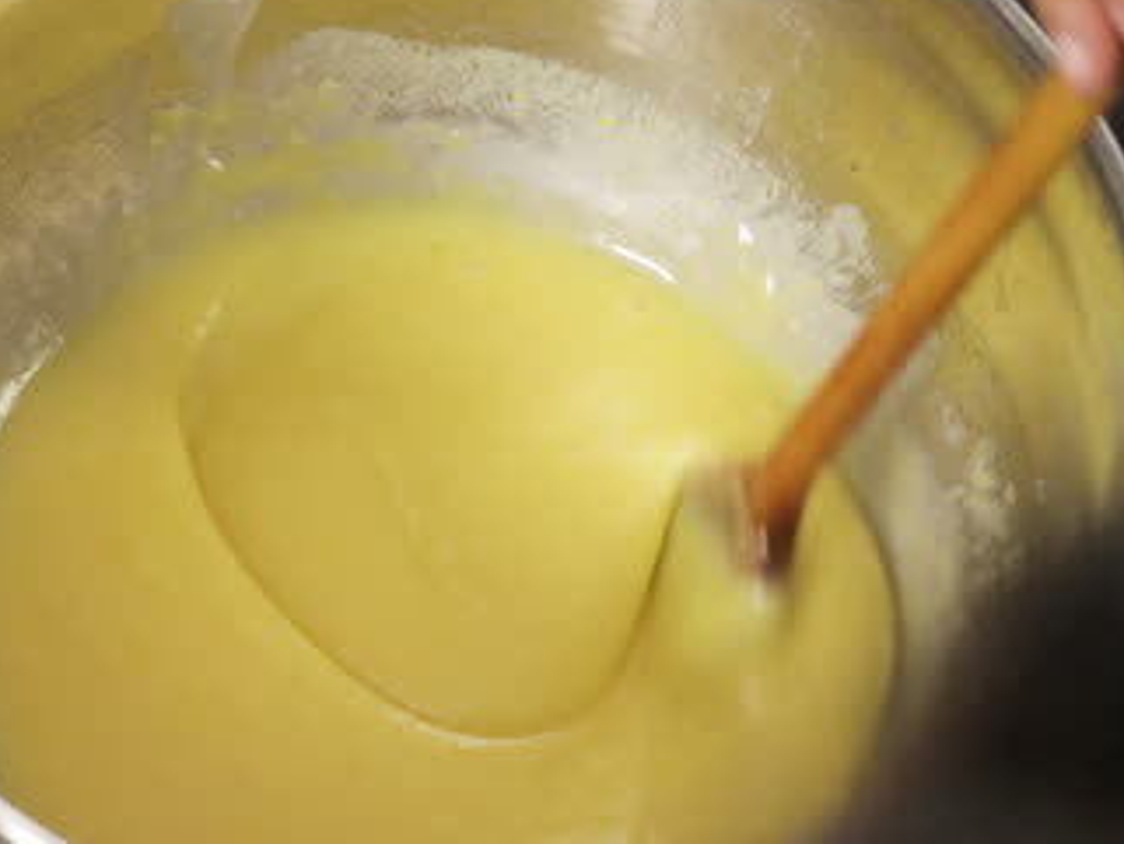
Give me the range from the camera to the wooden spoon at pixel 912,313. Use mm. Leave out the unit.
640
